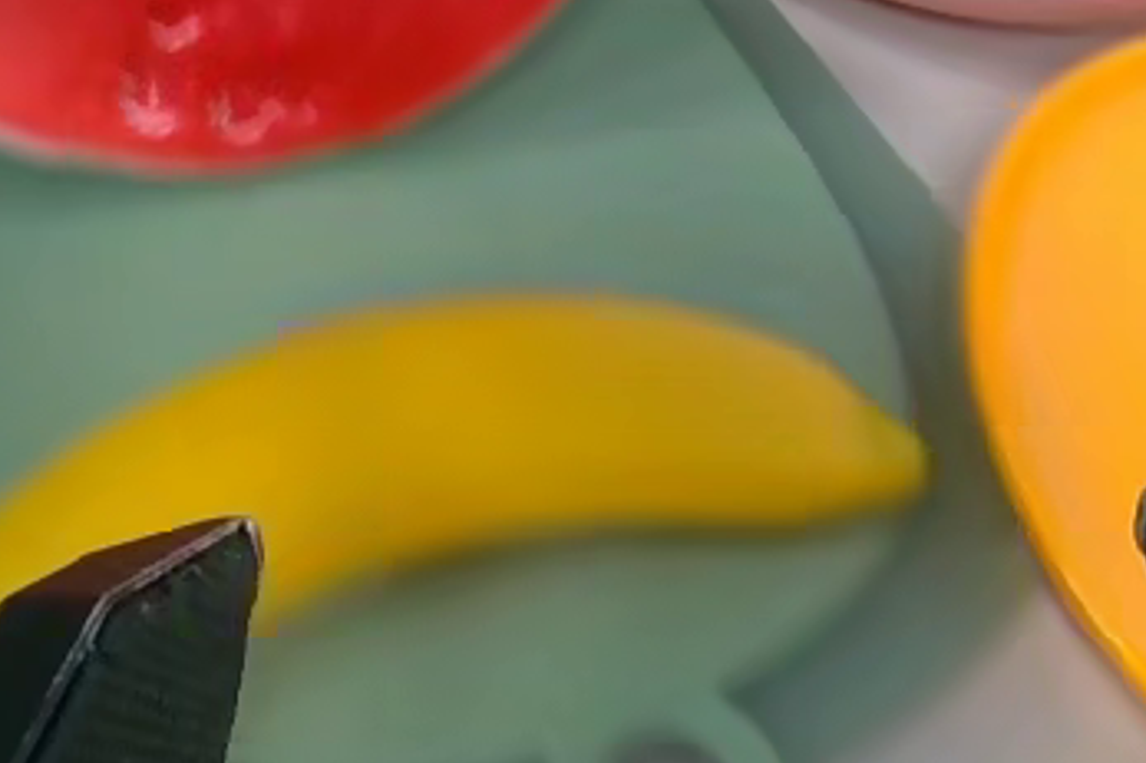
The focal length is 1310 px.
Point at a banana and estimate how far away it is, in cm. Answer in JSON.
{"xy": [414, 431], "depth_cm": 17.1}
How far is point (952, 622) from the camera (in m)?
0.200
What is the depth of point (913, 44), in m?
0.281
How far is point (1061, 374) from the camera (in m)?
0.225
